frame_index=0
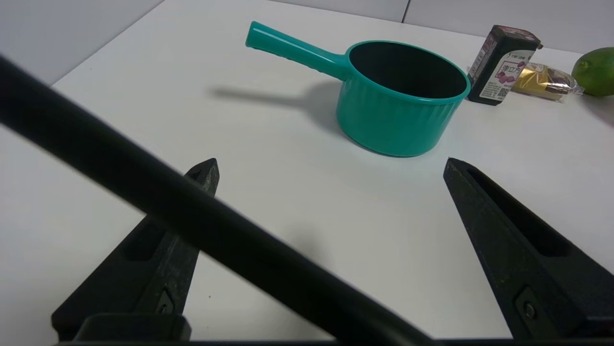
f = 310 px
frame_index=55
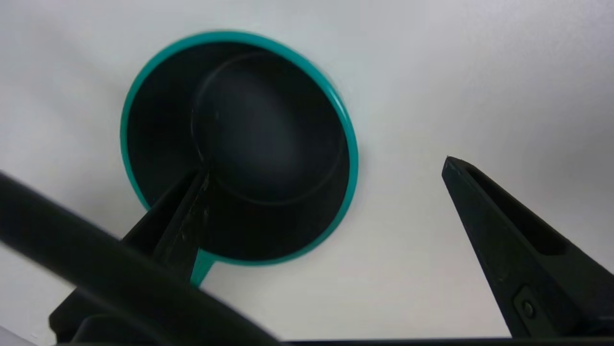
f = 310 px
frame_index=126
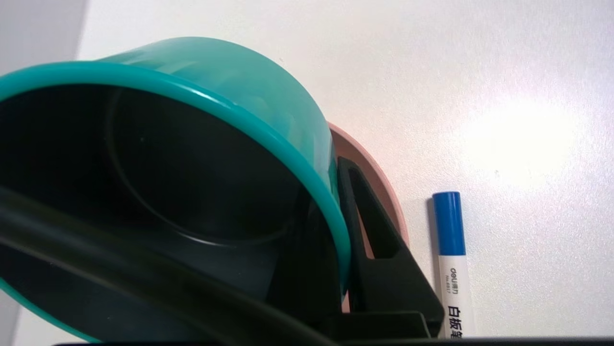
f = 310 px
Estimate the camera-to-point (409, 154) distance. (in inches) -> 8.5
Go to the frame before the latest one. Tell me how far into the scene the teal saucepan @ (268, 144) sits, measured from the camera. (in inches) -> 8.1
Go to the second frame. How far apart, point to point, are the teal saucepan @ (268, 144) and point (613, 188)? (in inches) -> 8.3
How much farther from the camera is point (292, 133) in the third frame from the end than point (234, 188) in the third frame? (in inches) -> 7.0
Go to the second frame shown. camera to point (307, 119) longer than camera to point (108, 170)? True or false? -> False
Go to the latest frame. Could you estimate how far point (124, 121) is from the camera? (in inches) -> 3.9
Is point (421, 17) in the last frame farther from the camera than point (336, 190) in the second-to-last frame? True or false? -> True
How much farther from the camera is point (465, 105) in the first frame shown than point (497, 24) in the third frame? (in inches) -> 6.1
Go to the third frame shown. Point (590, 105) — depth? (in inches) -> 7.4
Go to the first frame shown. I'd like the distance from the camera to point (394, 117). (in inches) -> 9.8
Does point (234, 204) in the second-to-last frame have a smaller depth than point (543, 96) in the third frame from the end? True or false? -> True
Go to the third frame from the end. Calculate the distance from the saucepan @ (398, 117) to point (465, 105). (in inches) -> 6.8
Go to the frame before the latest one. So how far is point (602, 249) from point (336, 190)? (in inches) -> 6.9
